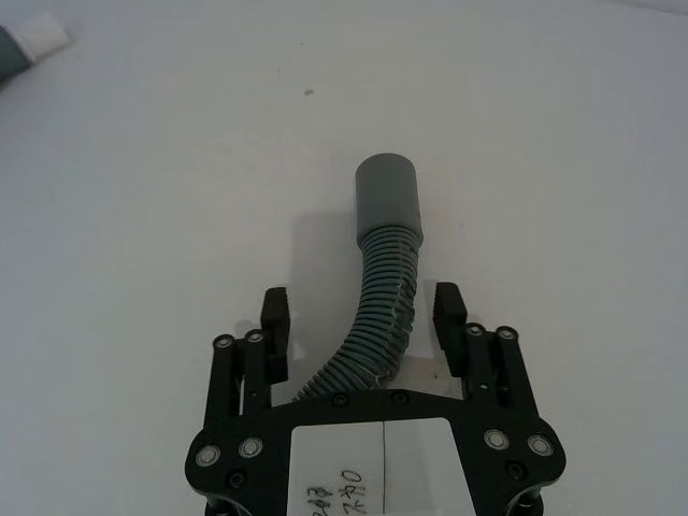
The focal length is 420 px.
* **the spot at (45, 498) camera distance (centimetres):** 14.6
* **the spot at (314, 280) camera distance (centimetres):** 17.9
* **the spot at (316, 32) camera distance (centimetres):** 24.6
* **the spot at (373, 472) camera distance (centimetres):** 9.9
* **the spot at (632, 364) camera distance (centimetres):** 16.0
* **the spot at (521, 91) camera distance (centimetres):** 22.0
